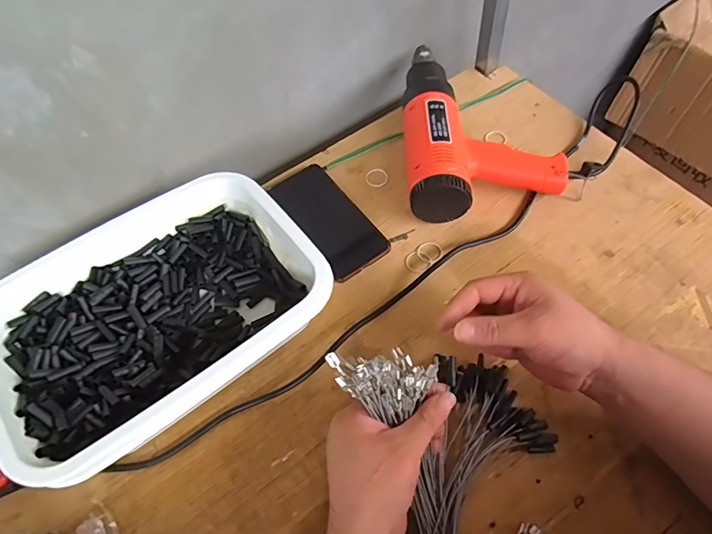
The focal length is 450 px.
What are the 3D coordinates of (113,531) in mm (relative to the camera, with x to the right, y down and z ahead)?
(-210, 232, 402)

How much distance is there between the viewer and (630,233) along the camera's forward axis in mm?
497

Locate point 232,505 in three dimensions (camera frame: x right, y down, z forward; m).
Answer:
(-0.109, 0.215, 0.402)

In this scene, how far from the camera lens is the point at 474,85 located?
674 mm

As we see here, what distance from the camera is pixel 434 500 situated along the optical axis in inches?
14.21

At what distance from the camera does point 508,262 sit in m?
0.50

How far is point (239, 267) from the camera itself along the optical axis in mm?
499

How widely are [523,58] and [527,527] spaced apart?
0.82m

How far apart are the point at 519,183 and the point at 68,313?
1.637 ft

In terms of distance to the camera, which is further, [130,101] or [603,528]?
[130,101]

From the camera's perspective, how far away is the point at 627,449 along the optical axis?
377 mm

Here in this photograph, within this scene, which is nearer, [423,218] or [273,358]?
[273,358]

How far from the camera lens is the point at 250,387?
0.46 m

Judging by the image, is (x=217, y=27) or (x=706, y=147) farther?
(x=706, y=147)

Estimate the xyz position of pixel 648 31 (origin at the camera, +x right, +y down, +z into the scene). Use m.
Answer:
(0.733, -0.588, 1.079)

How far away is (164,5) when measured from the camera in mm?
471

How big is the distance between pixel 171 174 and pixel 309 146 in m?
0.20

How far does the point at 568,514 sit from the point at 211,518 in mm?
315

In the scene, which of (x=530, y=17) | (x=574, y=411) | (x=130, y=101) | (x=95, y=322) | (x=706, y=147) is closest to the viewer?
(x=574, y=411)

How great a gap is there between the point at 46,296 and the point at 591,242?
57.7cm

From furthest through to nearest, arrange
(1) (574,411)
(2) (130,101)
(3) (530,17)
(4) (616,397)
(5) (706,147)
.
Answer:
(5) (706,147), (3) (530,17), (2) (130,101), (1) (574,411), (4) (616,397)

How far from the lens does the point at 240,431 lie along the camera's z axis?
436 millimetres

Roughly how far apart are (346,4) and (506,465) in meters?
0.57
